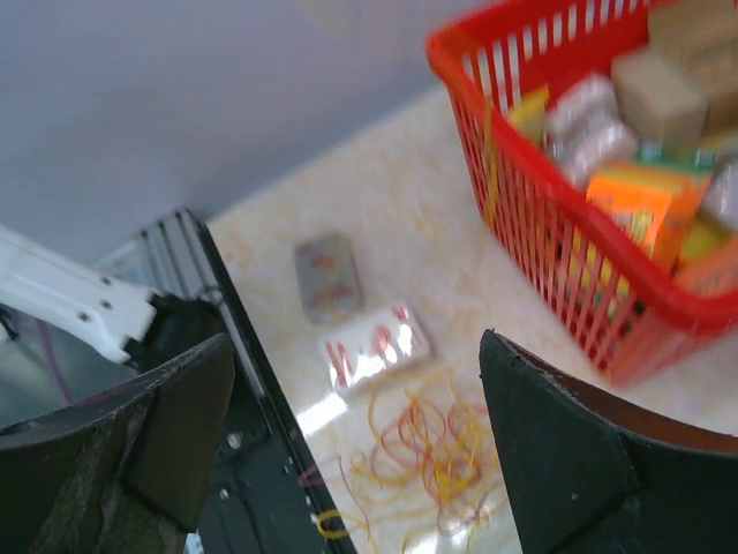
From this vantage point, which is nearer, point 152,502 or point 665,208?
point 152,502

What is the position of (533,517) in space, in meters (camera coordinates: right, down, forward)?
(0.038, 0.055, 0.103)

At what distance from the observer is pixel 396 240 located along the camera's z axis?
23.01 inches

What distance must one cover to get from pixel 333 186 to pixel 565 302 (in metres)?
0.38

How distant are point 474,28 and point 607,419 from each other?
0.40m

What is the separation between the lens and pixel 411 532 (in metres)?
0.41

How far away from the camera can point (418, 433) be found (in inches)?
17.78

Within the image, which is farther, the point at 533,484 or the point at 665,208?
the point at 665,208

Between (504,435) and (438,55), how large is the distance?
33.9cm

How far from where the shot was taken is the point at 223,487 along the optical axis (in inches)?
18.11

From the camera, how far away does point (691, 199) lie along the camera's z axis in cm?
37.3

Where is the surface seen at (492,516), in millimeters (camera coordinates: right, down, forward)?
(110, 209, 398)

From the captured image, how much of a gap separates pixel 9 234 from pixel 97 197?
303 millimetres

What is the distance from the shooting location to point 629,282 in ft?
0.82

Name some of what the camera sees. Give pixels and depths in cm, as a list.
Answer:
- red basket (693, 305): 21.8 cm

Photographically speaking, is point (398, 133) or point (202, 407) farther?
point (398, 133)

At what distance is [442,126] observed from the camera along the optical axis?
67.7cm

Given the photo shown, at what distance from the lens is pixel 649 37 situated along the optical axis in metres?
0.45
